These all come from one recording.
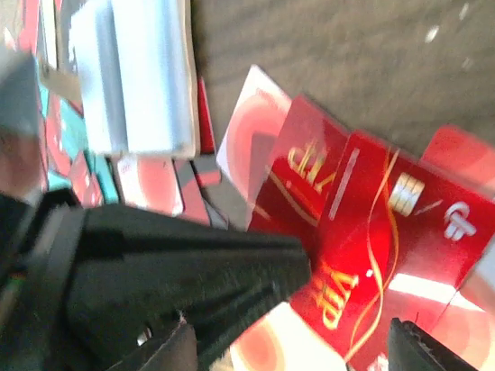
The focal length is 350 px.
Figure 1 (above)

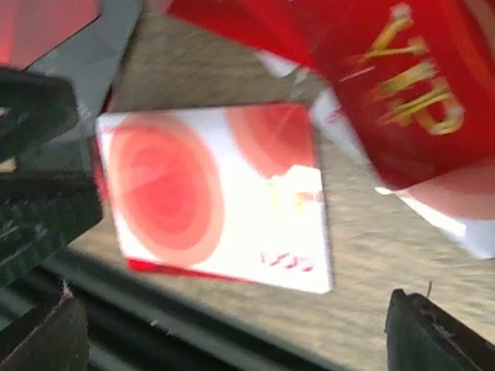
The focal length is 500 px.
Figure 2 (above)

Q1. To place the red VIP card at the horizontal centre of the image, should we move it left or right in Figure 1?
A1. left

